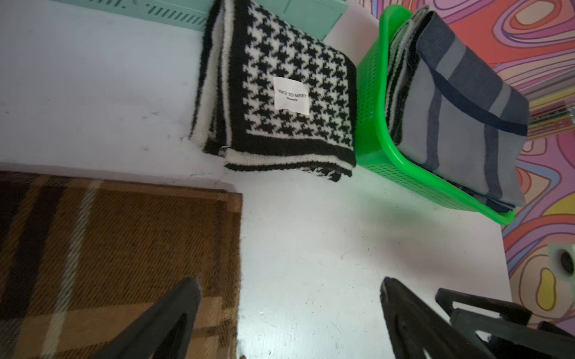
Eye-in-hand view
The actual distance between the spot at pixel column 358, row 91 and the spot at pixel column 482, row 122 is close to 24.3 cm.
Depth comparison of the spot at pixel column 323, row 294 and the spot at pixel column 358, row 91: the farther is the spot at pixel column 358, row 91.
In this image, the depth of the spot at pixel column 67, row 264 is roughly 14.4 cm.
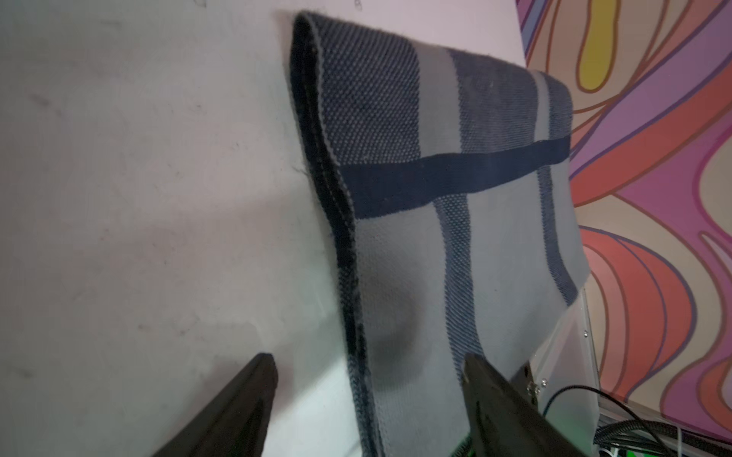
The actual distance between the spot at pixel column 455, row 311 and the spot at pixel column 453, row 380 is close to 3.4 cm.
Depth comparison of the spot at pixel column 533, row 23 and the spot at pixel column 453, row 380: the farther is the spot at pixel column 533, row 23.
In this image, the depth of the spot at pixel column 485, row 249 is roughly 16.1 cm.
